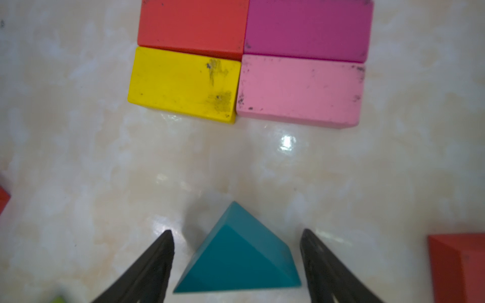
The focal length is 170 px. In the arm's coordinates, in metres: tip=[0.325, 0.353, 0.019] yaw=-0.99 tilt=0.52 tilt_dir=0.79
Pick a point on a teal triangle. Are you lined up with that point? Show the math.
Teal triangle: pixel (236, 257)
Where the gripper would land: (237, 242)
Error right in the picture ≈ 0.002 m
Error up in the picture ≈ 0.007 m (measured in the arm's xy plane; from this camera angle, the point appears below the landing spot)
Picture right, in the arm's axes = (cos(yaw), sin(yaw)) = (cos(-0.99), sin(-0.99)) = (0.549, -0.836)
Picture up, in the arm's axes = (-sin(yaw), cos(yaw)) = (0.836, 0.549)
Move = error right · picture right + error up · picture up = 0.002 · (0.549, -0.836) + 0.007 · (0.836, 0.549) = (0.007, 0.002) m
New position = tip + move = (0.325, 0.353) + (0.007, 0.002) = (0.332, 0.355) m
Length of the move = √(0.007² + 0.002²) = 0.007 m
Lined up (within 0.02 m)? 0.007 < 0.02, so yes
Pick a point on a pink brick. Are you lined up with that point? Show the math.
Pink brick: pixel (299, 92)
Where the gripper would land: (237, 242)
Error right in the picture ≈ 0.031 m
Error up in the picture ≈ 0.075 m
Picture right, in the arm's axes = (cos(yaw), sin(yaw)) = (cos(-0.99), sin(-0.99)) = (0.549, -0.836)
Picture up, in the arm's axes = (-sin(yaw), cos(yaw)) = (0.836, 0.549)
Move = error right · picture right + error up · picture up = 0.031 · (0.549, -0.836) + 0.075 · (0.836, 0.549) = (0.080, 0.015) m
New position = tip + move = (0.325, 0.353) + (0.080, 0.015) = (0.405, 0.368) m
Length of the move = √(0.080² + 0.015²) = 0.081 m
Lined up (within 0.02 m)? 0.081 ≥ 0.02, so no
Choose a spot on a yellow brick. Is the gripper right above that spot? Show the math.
Yellow brick: pixel (184, 83)
Where the gripper would land: (237, 242)
Error right in the picture ≈ -0.029 m
Error up in the picture ≈ 0.081 m
Picture right, in the arm's axes = (cos(yaw), sin(yaw)) = (cos(-0.99), sin(-0.99)) = (0.549, -0.836)
Picture up, in the arm's axes = (-sin(yaw), cos(yaw)) = (0.836, 0.549)
Move = error right · picture right + error up · picture up = -0.029 · (0.549, -0.836) + 0.081 · (0.836, 0.549) = (0.052, 0.069) m
New position = tip + move = (0.325, 0.353) + (0.052, 0.069) = (0.377, 0.422) m
Length of the move = √(0.052² + 0.069²) = 0.086 m
Lined up (within 0.02 m)? 0.086 ≥ 0.02, so no
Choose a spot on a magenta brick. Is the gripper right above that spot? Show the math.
Magenta brick: pixel (306, 28)
Where the gripper would land: (237, 242)
Error right in the picture ≈ 0.035 m
Error up in the picture ≈ 0.105 m
Picture right, in the arm's axes = (cos(yaw), sin(yaw)) = (cos(-0.99), sin(-0.99)) = (0.549, -0.836)
Picture up, in the arm's axes = (-sin(yaw), cos(yaw)) = (0.836, 0.549)
Move = error right · picture right + error up · picture up = 0.035 · (0.549, -0.836) + 0.105 · (0.836, 0.549) = (0.107, 0.028) m
New position = tip + move = (0.325, 0.353) + (0.107, 0.028) = (0.432, 0.381) m
Length of the move = √(0.107² + 0.028²) = 0.111 m
Lined up (within 0.02 m)? 0.111 ≥ 0.02, so no
